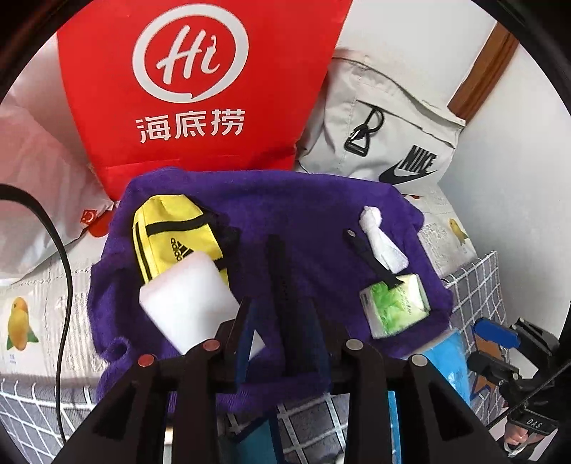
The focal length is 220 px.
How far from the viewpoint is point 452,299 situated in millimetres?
209

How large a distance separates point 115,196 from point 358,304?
29.9 cm

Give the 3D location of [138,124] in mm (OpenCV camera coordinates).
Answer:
(-123, -106, 135)

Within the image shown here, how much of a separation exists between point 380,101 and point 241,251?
0.766 ft

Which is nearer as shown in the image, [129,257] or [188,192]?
[129,257]

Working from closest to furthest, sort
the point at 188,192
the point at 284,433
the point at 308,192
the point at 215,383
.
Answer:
1. the point at 215,383
2. the point at 284,433
3. the point at 188,192
4. the point at 308,192

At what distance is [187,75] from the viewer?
4.45 inches

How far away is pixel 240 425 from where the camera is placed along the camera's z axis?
138mm

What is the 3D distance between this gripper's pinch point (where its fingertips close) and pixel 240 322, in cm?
4.3

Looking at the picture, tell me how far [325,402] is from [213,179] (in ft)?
0.786

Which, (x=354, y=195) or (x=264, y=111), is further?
(x=354, y=195)

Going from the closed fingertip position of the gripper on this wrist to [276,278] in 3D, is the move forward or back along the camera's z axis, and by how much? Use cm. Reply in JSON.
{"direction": "forward", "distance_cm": 7.6}

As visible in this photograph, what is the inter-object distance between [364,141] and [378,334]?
0.216 m

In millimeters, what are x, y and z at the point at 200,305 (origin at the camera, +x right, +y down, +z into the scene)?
(-47, 33, 118)

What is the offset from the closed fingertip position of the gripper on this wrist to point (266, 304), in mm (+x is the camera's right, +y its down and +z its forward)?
(-14, 16, 62)

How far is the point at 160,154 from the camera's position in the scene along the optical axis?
17.3 cm

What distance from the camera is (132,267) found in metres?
0.153

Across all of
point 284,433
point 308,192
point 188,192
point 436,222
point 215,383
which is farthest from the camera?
point 436,222

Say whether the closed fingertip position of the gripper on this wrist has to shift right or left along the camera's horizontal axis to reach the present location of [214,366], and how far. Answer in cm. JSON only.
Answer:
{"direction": "left", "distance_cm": 2.4}

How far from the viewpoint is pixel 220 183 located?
0.681ft

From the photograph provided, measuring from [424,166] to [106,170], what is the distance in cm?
42.4

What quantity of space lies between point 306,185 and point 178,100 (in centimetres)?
16.3

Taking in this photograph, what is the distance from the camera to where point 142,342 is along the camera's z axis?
0.433ft

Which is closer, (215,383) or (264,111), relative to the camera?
(215,383)

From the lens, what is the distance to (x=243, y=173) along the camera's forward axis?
0.214 meters

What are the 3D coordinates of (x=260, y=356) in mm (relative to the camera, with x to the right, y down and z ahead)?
(-18, 91, 168)

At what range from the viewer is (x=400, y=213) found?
0.264 metres
